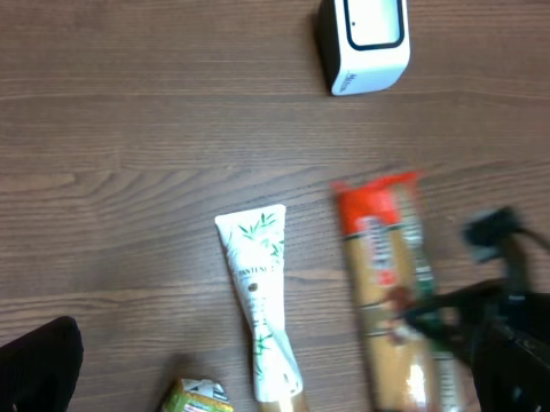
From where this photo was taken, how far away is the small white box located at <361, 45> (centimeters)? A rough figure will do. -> 42 cm.
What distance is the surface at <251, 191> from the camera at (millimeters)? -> 423 mm.
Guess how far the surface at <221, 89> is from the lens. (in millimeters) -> 441 mm.
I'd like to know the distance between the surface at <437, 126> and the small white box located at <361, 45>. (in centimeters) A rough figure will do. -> 16 cm.
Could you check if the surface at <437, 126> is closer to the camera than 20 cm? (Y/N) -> N.
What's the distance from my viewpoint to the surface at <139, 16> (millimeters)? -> 438 mm.
